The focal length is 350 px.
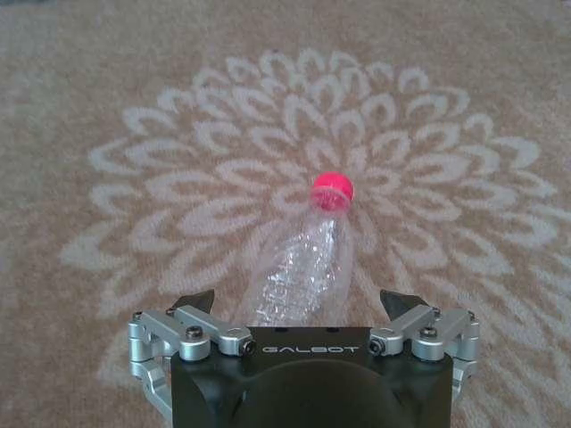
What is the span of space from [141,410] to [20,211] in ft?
0.615

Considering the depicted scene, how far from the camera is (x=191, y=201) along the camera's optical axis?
29.6 centimetres

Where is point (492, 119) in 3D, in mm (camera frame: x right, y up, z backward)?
(235, 107, -385)

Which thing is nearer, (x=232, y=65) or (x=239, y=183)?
(x=239, y=183)

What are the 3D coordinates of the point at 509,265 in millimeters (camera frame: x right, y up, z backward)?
(189, -41, -286)

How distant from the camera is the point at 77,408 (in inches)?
8.20

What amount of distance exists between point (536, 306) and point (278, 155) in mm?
246

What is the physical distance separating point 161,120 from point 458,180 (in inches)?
11.62

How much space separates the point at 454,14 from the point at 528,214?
355 millimetres

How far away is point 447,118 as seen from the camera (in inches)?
15.03

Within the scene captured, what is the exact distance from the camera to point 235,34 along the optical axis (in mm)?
439

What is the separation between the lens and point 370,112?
0.377m

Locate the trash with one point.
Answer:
[303, 267]

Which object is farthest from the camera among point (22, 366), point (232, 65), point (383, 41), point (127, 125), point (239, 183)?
point (383, 41)

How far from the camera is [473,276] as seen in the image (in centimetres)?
27.8

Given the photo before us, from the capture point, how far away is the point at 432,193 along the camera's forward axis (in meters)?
0.322

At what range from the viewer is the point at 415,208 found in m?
0.311

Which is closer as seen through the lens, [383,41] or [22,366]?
[22,366]
